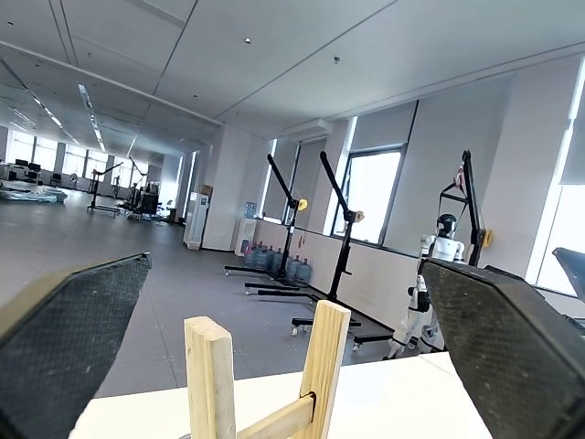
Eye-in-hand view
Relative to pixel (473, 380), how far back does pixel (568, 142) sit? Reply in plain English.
Pixel (568, 142) is 189 centimeters farther back.
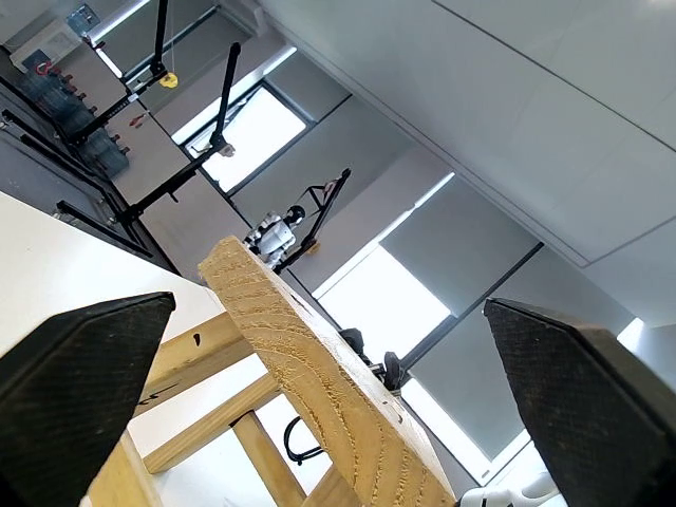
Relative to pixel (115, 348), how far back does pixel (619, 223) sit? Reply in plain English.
Pixel (619, 223) is 178 centimeters farther back.
